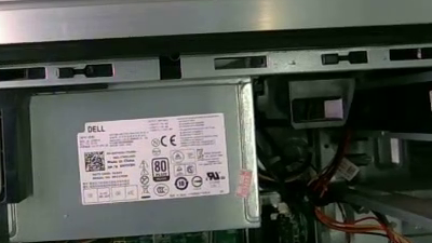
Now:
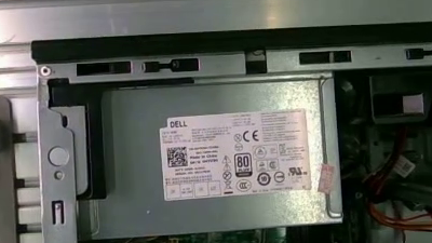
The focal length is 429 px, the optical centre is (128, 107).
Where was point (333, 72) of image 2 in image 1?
[250, 77]
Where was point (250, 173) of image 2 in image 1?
[167, 177]
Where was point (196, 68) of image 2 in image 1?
[110, 74]
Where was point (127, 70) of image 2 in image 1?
[42, 76]
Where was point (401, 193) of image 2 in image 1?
[345, 197]
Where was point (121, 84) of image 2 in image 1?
[37, 90]
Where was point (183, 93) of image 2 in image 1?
[101, 98]
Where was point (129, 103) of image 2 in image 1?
[47, 108]
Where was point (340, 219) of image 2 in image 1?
[258, 224]
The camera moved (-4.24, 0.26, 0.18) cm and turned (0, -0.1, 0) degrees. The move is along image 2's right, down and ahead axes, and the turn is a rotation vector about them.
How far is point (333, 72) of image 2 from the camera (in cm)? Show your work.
Match in image 1: (250, 77)
Lens distortion: small
Corrected for the turn = (250, 77) rotated by (0, 0.1, 0) degrees = (251, 77)
Disparity in x = 251 - 333 = -82 px
Pixels from centre = 251 - 128 = 123 px
Depth = (focal length * move right - pixels from centre * move ahead) / disparity = (429 * (-4.24) - 123 * 0.18) / (-82) = (-1818.96 - 22.14) / (-82) = -1841.1 / (-82) = 22.5 cm
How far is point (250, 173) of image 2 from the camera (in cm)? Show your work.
Match in image 1: (167, 177)
Lens distortion: small
Corrected for the turn = (167, 177) rotated by (0, 0.1, 0) degrees = (168, 177)
Disparity in x = 168 - 250 = -82 px
Pixels from centre = 168 - 128 = 40 px
Depth = (focal length * move right - pixels from centre * move ahead) / disparity = (429 * (-4.24) - 40 * 0.18) / (-82) = (-1818.96 - 7.2) / (-82) = -1826.16 / (-82) = 22.3 cm
